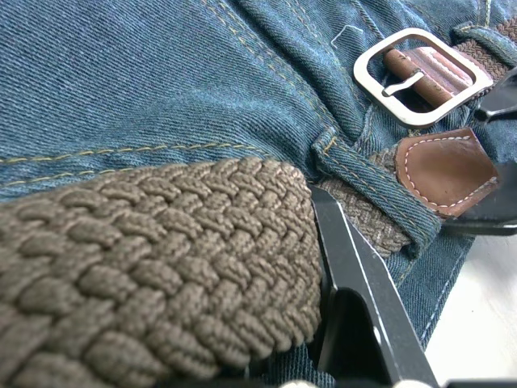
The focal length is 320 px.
How wide must the gripper open to fit around the silver buckle in centimeters?
3.9
Estimate how far from the lens the silver buckle is. (Unit: centimeters)
11.7
